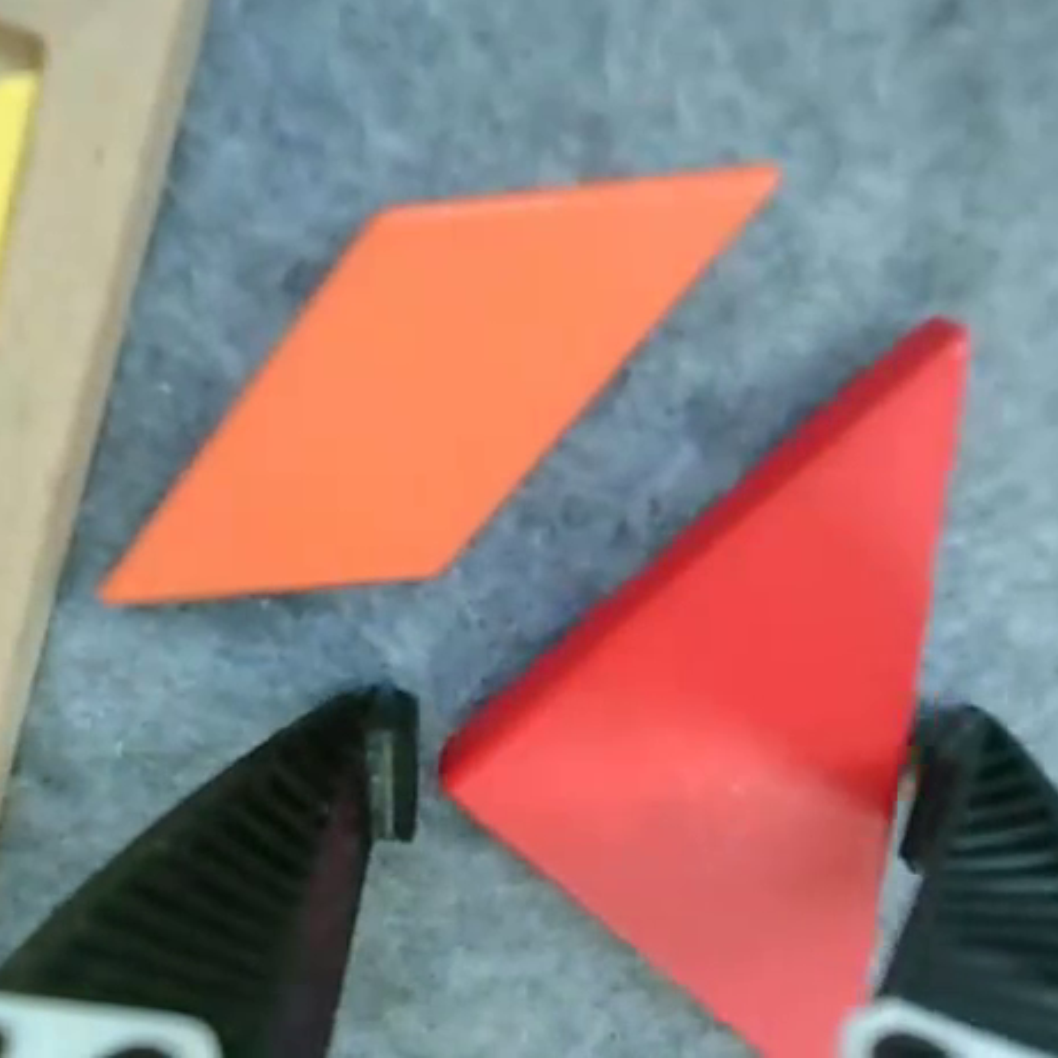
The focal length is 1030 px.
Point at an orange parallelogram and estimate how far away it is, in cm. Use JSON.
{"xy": [437, 395], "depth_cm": 9.4}
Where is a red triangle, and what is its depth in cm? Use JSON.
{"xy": [756, 691], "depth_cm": 10.5}
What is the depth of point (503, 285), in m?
0.090
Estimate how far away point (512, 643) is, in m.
0.113
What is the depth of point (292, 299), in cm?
10.0
